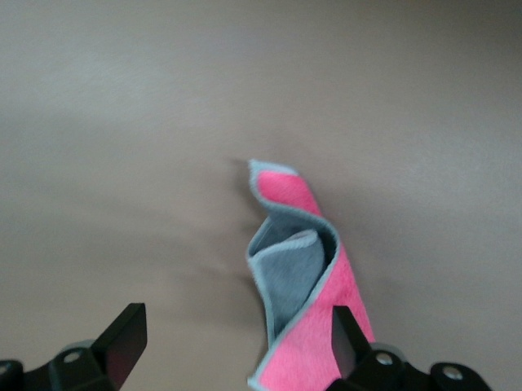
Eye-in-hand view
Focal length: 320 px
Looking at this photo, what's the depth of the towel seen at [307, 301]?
215 millimetres

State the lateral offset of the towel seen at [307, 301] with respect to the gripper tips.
41 millimetres to the right

